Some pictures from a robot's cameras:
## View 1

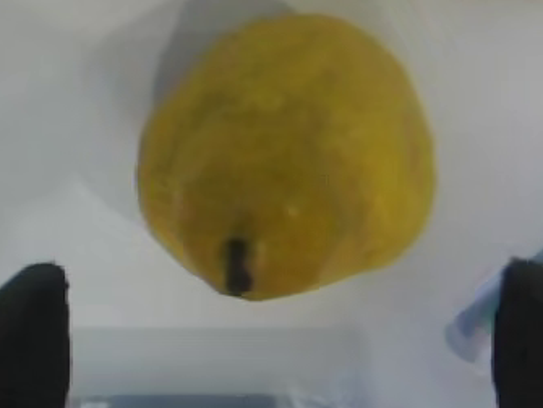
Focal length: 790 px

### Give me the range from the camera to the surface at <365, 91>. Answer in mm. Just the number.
180

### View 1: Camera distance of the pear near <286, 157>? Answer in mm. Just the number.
156

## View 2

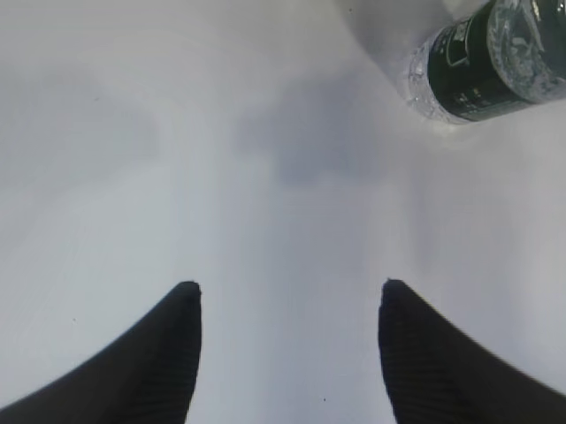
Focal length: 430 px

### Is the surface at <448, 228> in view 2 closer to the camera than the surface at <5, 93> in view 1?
no

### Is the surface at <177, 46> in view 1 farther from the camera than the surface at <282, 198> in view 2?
no

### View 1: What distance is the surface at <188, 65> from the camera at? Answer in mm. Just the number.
220

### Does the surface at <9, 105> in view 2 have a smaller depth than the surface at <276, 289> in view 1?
no

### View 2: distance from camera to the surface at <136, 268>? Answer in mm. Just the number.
239

